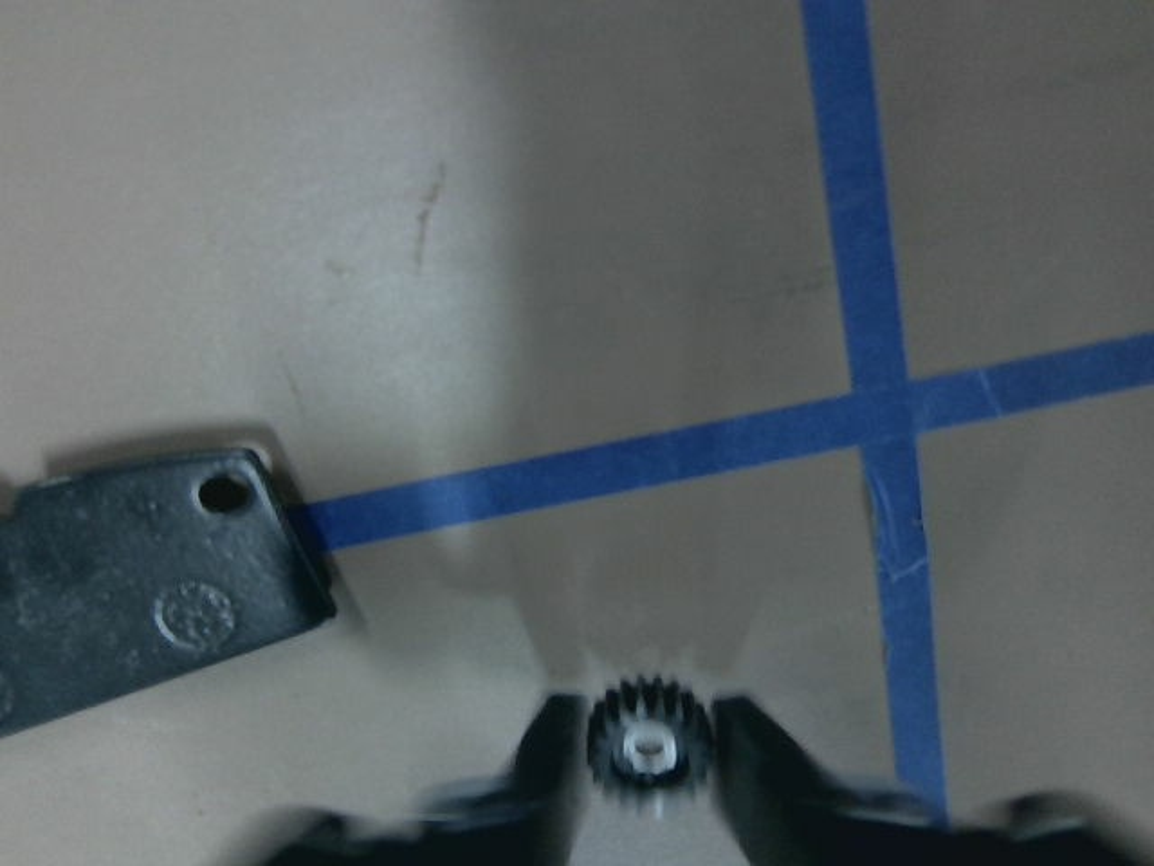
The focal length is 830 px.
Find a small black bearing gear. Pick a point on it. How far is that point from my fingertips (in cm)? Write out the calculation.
Where the fingertips would meet: at (646, 735), depth ≈ 16.0 cm
Small black bearing gear: at (651, 740), depth ≈ 14.9 cm
Ahead = object depth − fingertip depth = 14.9 − 16.0 = -1.1 cm
Right of the fingertips ≈ 0.0 cm
Down from the fingertips ≈ -0.3 cm
Straight-line distance = √(ahead² + right² + down²) = √((-1.1)² + 0.0² + (-0.3)²) = 1.1 cm
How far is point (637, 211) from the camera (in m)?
0.139
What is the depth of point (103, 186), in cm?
13.4
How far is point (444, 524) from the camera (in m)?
0.155
